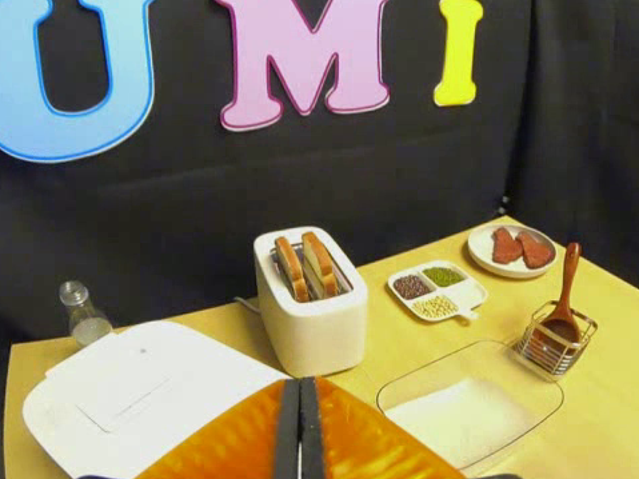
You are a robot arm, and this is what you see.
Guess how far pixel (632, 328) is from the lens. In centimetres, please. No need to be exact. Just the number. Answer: 64
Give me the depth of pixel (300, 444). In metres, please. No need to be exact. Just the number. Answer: 0.11
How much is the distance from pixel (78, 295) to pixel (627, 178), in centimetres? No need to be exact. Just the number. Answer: 137
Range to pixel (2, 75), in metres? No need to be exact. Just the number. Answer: 0.46
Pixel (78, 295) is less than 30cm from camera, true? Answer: No.
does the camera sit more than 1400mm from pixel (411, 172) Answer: No.
